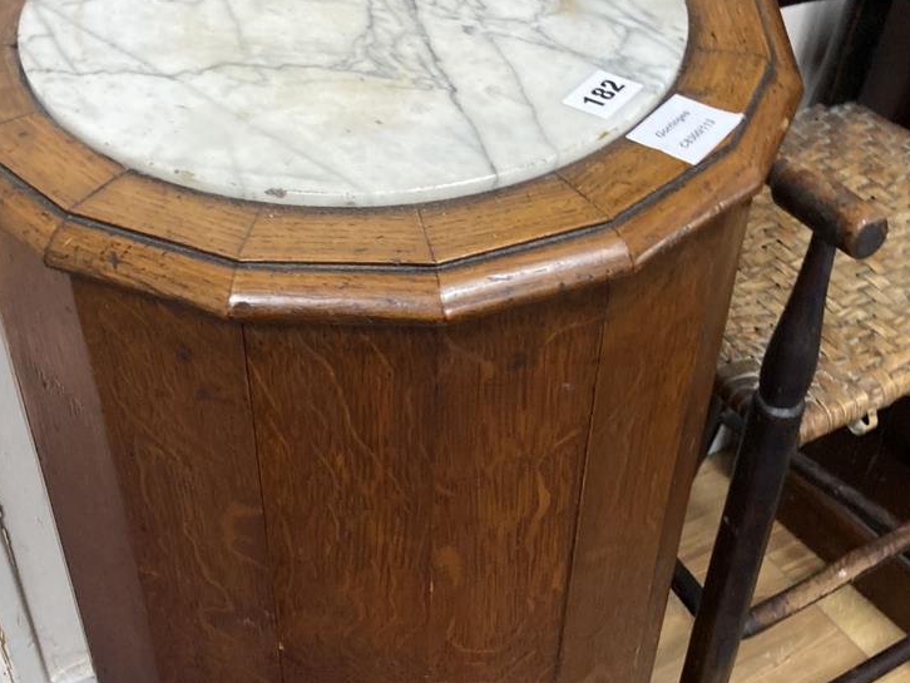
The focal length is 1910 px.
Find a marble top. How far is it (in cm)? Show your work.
Location: (352, 34)
Edges: (19, 44), (686, 24)
Size in the image = √((686 - 19)² + (44 - 24)²) = 667 px
Physical size ≈ 33.0 cm
Distance from the camera = focal length × physical size / size in the image = 1910 × 33.0 / 667 = 94.5 cm
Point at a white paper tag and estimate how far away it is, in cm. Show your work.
Location: (685, 128)
Edges: (627, 137), (741, 119)
Size in the image = √((741 - 627)² + (137 - 119)²) = 115 px
Physical size ≈ 5.5 cm
Distance from the camera = focal length × physical size / size in the image = 1910 × 5.5 / 115 = 91.3 cm
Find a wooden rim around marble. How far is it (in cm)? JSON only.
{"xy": [376, 238], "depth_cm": 84.0}
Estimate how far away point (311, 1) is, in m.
0.963
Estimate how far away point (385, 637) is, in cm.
98.1
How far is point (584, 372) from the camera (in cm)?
89.7
